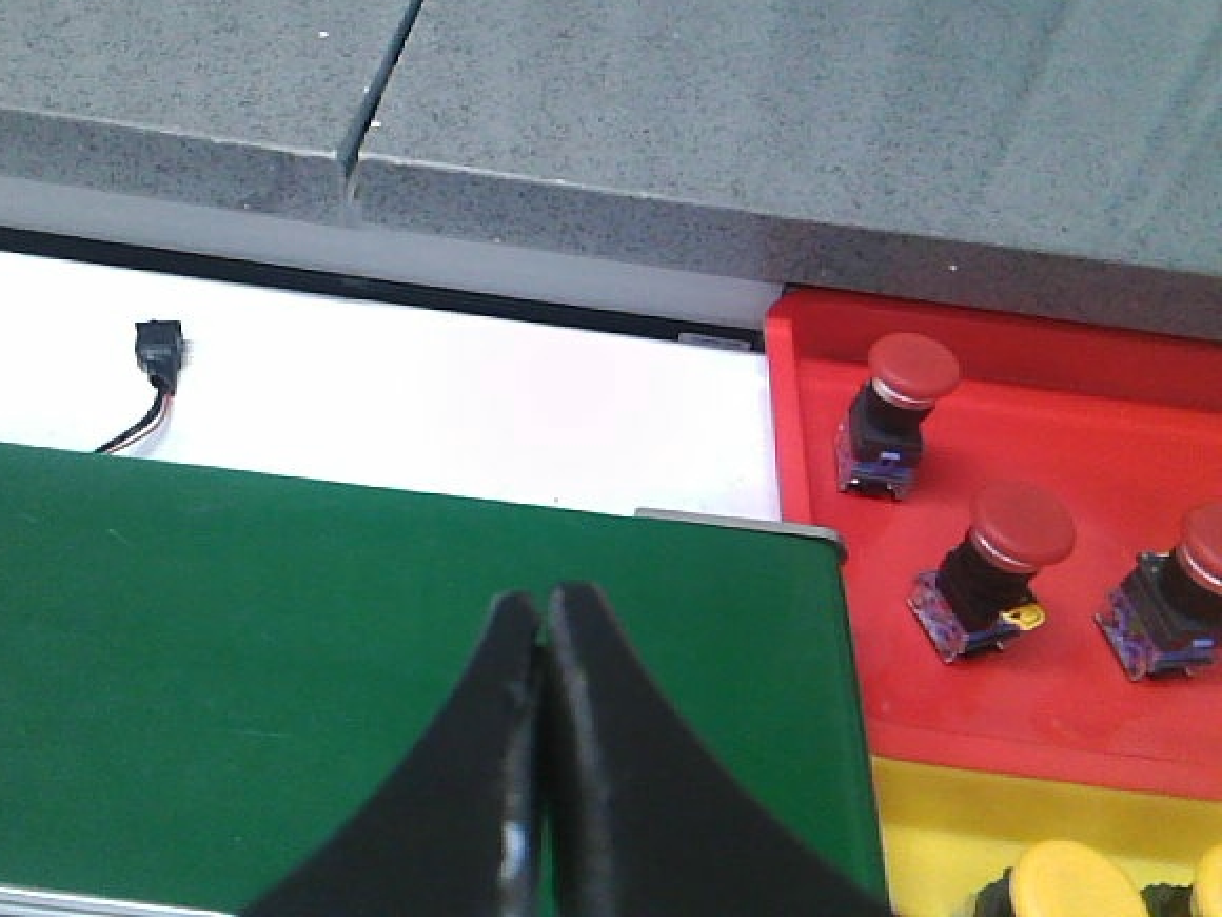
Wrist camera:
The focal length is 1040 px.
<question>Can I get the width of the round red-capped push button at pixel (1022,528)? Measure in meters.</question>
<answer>0.04m</answer>
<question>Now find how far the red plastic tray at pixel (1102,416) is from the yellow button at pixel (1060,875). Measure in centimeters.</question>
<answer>31cm</answer>
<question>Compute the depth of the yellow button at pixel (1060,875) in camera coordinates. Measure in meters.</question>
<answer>0.30m</answer>
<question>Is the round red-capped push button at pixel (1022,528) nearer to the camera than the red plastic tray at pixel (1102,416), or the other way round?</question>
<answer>the round red-capped push button</answer>
